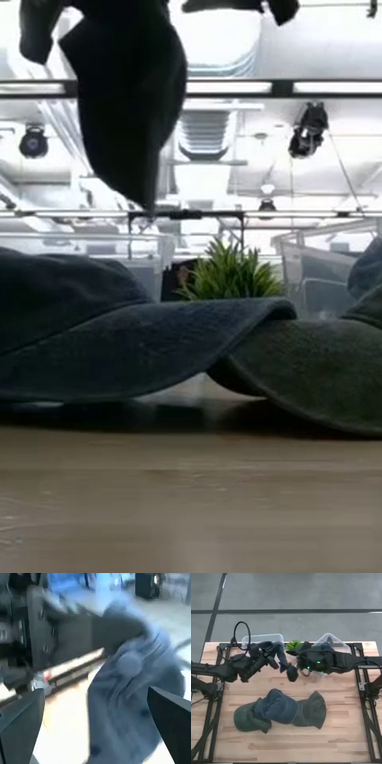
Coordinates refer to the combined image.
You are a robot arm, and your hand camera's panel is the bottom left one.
(1) Gripper pointing at the blue cap at x=132, y=689 with under 1.7 cm of offset from its axis?
(a) No
(b) Yes
Solution: a
(2) The blue cap at x=132, y=689 — how far ahead of the fingertips along the approach axis?
(a) 2.8 cm
(b) 0.7 cm
(c) 1.1 cm
(d) 1.7 cm
Solution: a
